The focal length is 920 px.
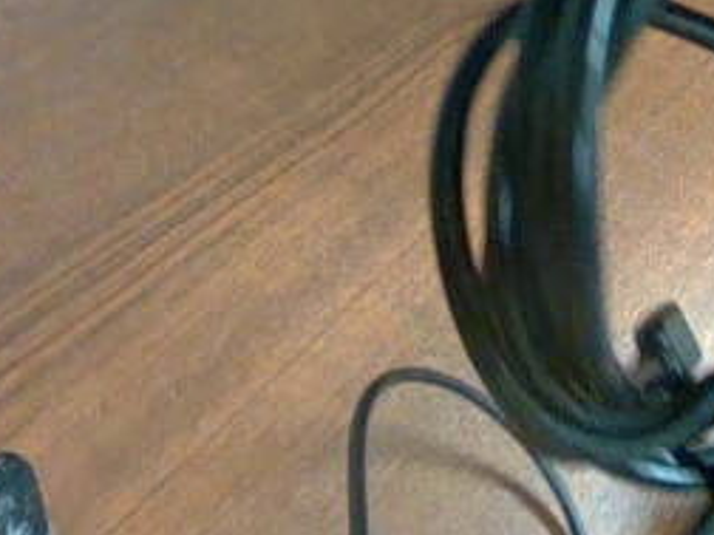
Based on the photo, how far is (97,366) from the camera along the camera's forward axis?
411mm

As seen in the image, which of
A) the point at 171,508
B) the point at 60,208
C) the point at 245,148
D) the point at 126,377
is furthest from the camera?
the point at 245,148

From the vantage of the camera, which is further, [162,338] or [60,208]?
[60,208]

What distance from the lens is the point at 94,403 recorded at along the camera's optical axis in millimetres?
403

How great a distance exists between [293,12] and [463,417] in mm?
264

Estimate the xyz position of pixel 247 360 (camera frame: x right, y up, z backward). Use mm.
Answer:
(-46, -40, -422)

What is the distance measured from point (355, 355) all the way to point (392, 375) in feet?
0.063

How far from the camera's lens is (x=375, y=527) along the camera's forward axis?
38.9 cm

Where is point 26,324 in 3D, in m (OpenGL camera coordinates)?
(-0.136, -0.023, -0.418)

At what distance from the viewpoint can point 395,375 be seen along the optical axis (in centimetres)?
42.7

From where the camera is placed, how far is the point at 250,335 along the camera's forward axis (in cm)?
42.9

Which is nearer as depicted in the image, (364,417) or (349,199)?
(364,417)

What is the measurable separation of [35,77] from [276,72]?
0.120 meters

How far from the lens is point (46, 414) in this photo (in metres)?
0.398

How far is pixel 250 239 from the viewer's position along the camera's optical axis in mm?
455

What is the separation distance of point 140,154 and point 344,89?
0.116 m

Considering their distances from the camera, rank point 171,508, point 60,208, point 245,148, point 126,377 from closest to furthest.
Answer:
point 171,508
point 126,377
point 60,208
point 245,148

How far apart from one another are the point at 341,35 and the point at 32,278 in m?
0.221

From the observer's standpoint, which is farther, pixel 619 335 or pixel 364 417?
pixel 619 335

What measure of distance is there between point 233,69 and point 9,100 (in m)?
0.111

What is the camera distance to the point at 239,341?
0.426 meters

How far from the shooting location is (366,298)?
0.446 meters

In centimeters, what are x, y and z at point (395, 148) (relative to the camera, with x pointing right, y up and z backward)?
(2.2, 6.5, -50.0)
